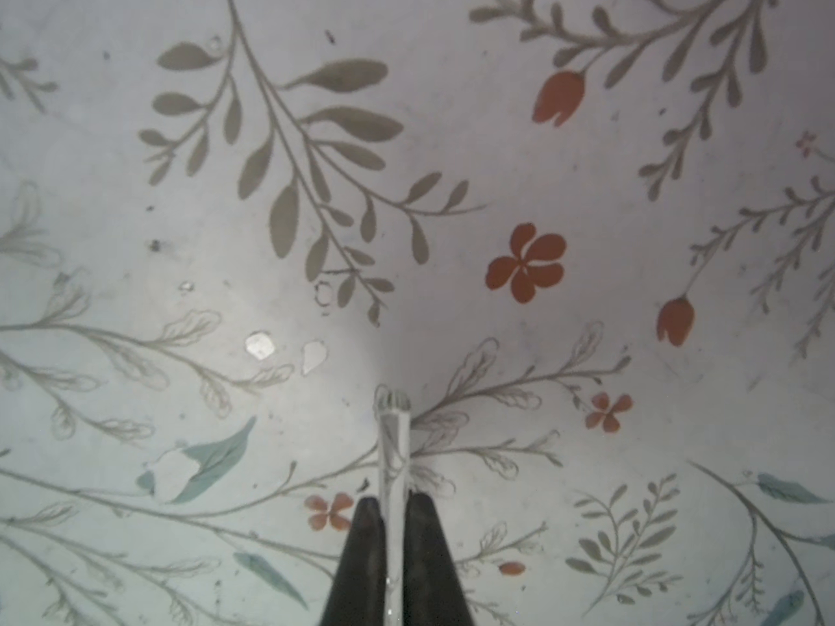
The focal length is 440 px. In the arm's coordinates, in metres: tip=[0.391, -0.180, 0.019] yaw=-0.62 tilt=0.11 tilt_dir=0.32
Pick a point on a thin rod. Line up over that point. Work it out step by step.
Thin rod: pixel (393, 445)
Spot straight below the gripper: (390, 458)
Error right in the image ≈ 0.001 m
Error up in the image ≈ 0.004 m
Image right, in the arm's axes = (cos(yaw), sin(yaw)) = (cos(-0.62), sin(-0.62)) = (0.814, -0.581)
Image up, in the arm's axes = (-sin(yaw), cos(yaw)) = (0.581, 0.814)
Move = error right × image right + error up × image up = 0.001 × (0.814, -0.581) + 0.004 × (0.581, 0.814) = (0.003, 0.003) m
Target = tip + move = (0.391, -0.180) + (0.003, 0.003) = (0.394, -0.177) m
Length of the move = √(0.003² + 0.003²) = 0.004 m
Lined up to begin with (within 0.02 m)? 0.004 < 0.02, so yes
